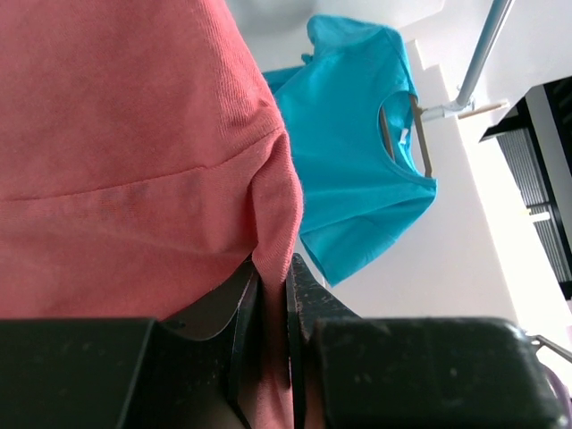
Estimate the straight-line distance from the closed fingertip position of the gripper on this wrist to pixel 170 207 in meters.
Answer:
0.050

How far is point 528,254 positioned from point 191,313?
2.122 m

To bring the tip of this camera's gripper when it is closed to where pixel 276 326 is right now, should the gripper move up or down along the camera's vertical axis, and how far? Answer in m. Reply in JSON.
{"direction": "down", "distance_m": 0.019}

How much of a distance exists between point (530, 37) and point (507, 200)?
1.068 meters

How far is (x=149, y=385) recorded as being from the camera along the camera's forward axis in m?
0.038

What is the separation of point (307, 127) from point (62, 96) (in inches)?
20.56

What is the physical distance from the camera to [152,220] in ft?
0.503

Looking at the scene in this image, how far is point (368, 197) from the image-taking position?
0.613 metres

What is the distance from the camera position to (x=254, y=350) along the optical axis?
0.099m

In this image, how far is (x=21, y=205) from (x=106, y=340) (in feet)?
0.585

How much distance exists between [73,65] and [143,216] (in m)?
0.079

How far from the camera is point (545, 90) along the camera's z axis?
11.374 ft

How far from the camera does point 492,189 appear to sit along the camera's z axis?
1873 mm

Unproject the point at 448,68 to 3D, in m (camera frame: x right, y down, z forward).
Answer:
(0.489, -0.463, 1.062)

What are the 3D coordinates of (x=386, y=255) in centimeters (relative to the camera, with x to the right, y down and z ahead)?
(22.0, 8.0, 78.3)

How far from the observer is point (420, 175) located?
61.8 centimetres

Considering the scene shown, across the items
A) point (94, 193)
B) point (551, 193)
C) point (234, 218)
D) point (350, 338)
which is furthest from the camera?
point (551, 193)

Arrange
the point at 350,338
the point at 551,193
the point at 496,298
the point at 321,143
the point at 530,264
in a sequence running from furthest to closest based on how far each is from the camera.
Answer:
the point at 551,193
the point at 530,264
the point at 496,298
the point at 321,143
the point at 350,338

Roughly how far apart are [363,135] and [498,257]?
398 mm

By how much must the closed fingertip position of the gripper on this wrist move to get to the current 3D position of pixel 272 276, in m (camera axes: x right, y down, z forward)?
(0.000, 0.003, -0.033)

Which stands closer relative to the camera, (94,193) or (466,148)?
(94,193)

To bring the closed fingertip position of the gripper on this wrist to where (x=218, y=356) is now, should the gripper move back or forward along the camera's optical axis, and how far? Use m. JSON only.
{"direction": "back", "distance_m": 0.094}

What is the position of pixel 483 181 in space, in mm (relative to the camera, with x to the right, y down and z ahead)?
(1067, -206, 1895)

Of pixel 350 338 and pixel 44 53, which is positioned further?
pixel 44 53

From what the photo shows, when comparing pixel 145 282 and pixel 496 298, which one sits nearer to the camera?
pixel 145 282

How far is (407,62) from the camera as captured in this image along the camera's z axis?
0.624 meters

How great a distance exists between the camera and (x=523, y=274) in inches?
69.56
